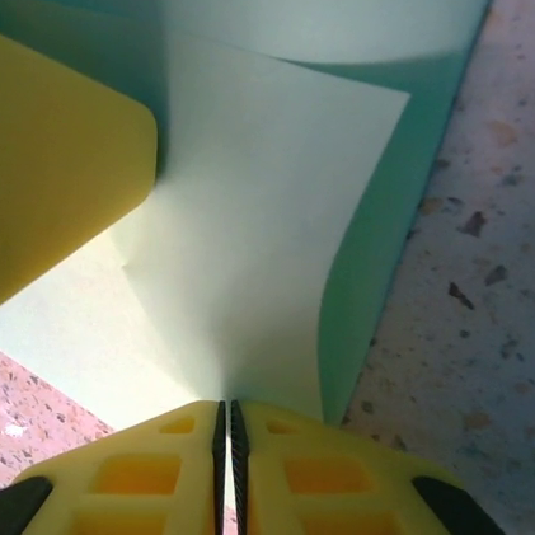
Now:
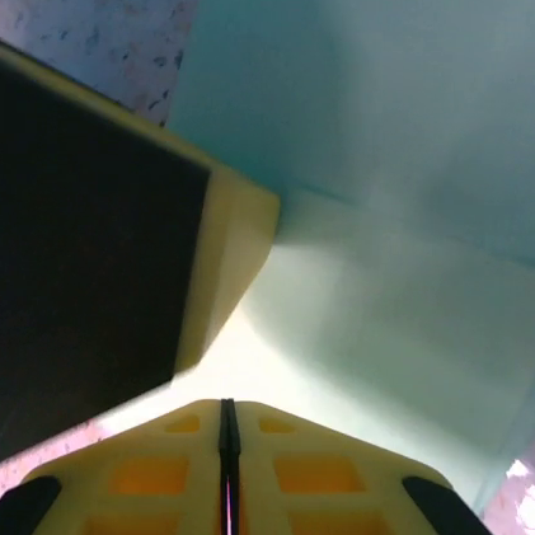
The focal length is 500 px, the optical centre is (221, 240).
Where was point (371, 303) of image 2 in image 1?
[203, 160]
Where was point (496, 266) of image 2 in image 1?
[322, 71]
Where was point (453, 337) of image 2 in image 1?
[295, 183]
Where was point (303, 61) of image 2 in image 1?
out of view
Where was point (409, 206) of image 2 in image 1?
[213, 18]
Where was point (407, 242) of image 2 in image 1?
[221, 68]
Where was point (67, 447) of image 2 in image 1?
out of view
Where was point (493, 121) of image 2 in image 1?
out of view
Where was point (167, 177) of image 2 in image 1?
moved
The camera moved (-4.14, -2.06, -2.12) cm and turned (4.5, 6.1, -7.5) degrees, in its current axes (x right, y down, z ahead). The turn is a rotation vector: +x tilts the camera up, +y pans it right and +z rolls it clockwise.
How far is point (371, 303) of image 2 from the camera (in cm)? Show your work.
Match in image 1: (203, 160)
Lens distortion: small
Corrected for the turn = (203, 160) rotated by (-4.5, -6.1, 7.5) degrees = (158, 194)
Disparity in x = 158 - 371 = -213 px
Pixels from centre = 158 - 221 = -63 px
Depth = (focal length × move right - pixels from centre × move ahead) / disparity = (500 × (-4.14) - (-63) × (-2.12)) / (-213) = (-2070 - 133.56) / (-213) = -2203.56 / (-213) = 10.3 cm
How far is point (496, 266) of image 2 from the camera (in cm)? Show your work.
Match in image 1: (322, 71)
Lens distortion: small
Corrected for the turn = (322, 71) rotated by (-4.5, -6.1, 7.5) degrees = (284, 127)
Disparity in x = 284 - 496 = -212 px
Pixels from centre = 284 - 221 = 63 px
Depth = (focal length × move right - pixels from centre × move ahead) / disparity = (500 × (-4.14) - 63 × (-2.12)) / (-212) = (-2070 - (-133.56)) / (-212) = -1936.44 / (-212) = 9.1 cm
